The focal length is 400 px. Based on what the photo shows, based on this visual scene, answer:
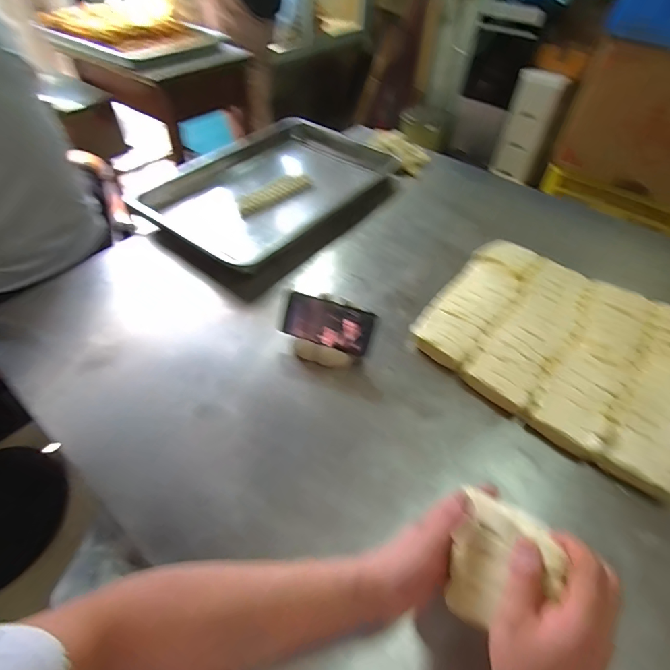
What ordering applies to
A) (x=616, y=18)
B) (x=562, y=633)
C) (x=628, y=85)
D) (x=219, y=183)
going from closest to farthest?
(x=562, y=633), (x=219, y=183), (x=616, y=18), (x=628, y=85)

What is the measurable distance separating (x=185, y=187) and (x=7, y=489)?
909 mm

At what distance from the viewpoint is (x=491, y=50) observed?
1993mm

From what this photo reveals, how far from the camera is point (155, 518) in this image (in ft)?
1.692

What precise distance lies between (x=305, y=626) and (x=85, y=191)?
46.54 inches

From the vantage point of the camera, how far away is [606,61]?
5.248ft

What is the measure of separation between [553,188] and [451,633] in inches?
83.06

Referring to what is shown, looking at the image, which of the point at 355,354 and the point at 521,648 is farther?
the point at 355,354

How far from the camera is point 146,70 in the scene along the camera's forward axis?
1.459 meters

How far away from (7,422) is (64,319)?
565mm

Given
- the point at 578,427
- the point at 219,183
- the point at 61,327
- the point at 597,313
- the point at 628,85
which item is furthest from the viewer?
the point at 628,85

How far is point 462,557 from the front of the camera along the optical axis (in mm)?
405

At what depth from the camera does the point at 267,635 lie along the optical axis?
38.9cm

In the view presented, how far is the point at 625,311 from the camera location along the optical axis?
725 millimetres

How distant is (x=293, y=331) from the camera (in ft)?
2.307

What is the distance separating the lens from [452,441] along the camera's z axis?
0.612 m

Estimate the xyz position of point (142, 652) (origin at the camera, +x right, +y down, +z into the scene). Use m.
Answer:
(-0.166, 0.273, 0.350)

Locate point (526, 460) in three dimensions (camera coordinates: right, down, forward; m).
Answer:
(0.277, 0.181, 0.588)

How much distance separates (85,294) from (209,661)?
948 millimetres

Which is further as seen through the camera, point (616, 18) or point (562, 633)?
point (616, 18)

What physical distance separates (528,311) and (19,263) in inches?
44.29

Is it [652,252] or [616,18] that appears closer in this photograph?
[652,252]

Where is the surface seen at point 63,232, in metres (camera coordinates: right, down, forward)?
(-0.692, -0.260, 1.000)
